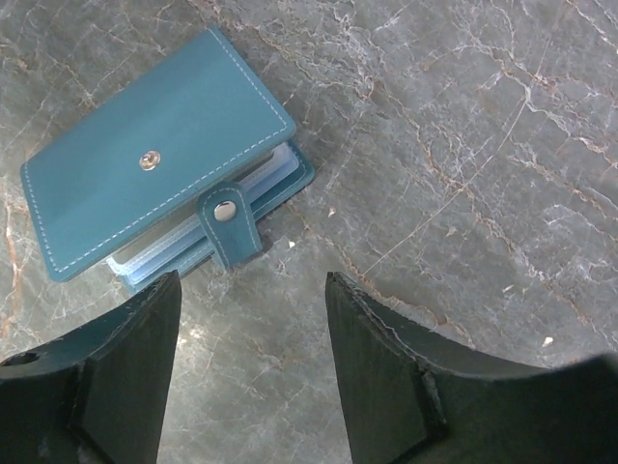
width of the wallet at (x=152, y=188) = 10cm
the wallet at (x=152, y=188) depth estimate = 15cm
